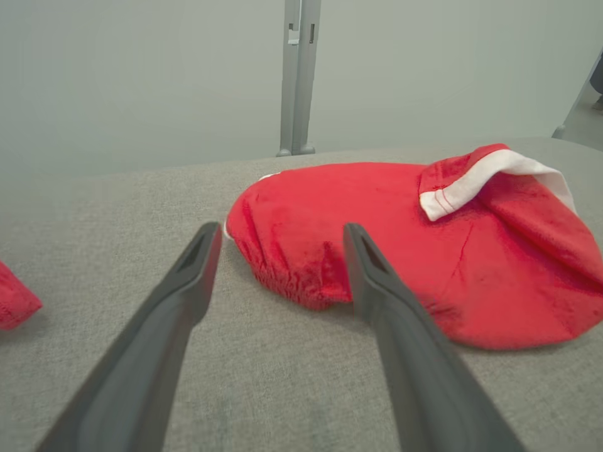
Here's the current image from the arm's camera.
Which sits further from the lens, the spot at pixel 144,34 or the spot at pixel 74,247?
The spot at pixel 144,34.
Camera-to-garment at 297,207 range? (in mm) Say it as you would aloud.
Two hundred twenty-one millimetres.
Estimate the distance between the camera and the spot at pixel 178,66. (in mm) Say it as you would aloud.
Five hundred thirty-six millimetres.
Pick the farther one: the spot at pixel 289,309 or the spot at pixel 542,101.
The spot at pixel 542,101.
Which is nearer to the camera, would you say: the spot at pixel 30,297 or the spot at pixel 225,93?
The spot at pixel 30,297.
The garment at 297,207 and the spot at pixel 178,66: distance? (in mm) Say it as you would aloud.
Four hundred eighty millimetres.
